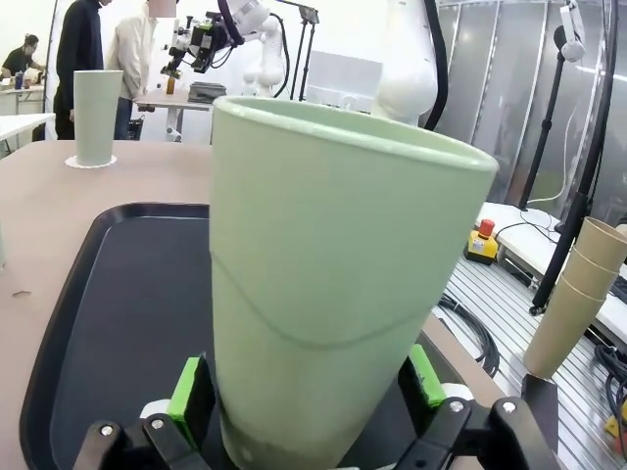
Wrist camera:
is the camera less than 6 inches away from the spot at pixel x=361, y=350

yes

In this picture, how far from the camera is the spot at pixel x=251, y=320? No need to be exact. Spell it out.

four inches

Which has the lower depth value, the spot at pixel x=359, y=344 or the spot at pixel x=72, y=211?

the spot at pixel x=359, y=344

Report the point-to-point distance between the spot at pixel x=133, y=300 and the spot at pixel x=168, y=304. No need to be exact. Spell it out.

one inch

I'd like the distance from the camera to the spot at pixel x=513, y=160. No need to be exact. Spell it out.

ninety-four inches

